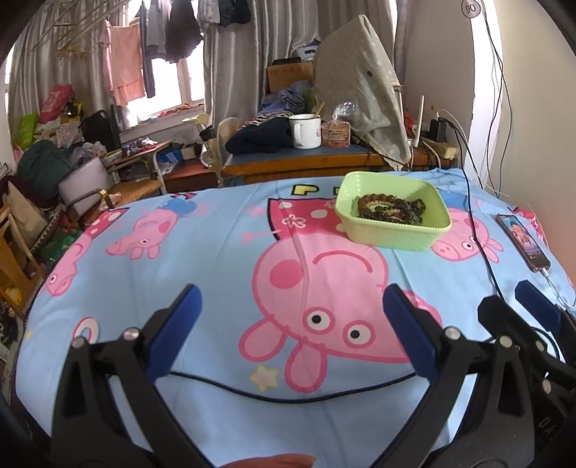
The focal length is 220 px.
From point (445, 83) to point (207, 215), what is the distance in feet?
2.522

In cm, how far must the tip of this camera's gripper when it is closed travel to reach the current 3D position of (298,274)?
14.3

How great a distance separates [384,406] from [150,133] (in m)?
2.199

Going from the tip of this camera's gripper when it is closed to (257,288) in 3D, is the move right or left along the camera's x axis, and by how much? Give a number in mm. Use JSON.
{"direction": "left", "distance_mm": 40}

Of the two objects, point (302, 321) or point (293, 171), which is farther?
point (293, 171)

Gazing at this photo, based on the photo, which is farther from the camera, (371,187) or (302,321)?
(371,187)

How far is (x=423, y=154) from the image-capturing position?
0.520 metres

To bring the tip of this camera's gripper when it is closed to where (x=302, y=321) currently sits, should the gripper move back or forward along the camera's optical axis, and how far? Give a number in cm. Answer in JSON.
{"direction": "forward", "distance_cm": 8.8}

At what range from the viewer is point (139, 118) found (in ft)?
4.837

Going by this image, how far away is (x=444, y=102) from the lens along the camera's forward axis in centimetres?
48.7

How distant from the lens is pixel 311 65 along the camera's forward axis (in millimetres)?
1181

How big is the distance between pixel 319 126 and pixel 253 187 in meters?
0.243

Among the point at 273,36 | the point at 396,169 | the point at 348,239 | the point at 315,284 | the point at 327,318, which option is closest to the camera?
the point at 327,318

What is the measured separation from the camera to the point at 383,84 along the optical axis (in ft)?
1.352

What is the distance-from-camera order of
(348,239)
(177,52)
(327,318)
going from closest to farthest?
(327,318) < (348,239) < (177,52)

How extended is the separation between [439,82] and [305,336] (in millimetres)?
786

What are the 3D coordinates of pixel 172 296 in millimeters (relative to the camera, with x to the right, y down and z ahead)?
(-154, 90, 248)

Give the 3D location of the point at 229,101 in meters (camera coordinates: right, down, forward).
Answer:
(-0.449, -0.918, 1.391)

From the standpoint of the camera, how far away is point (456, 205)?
36.8cm

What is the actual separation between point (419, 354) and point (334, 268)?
211mm

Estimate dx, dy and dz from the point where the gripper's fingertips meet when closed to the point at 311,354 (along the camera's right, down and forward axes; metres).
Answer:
(0.019, 0.086, 0.056)

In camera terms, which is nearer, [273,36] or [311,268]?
[311,268]

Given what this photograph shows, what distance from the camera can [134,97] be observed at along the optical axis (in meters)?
1.129

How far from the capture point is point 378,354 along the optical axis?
176 mm

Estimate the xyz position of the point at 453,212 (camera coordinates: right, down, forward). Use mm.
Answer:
(321, -30, 353)

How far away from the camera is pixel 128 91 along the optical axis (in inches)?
42.25

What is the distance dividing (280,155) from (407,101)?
0.610 m
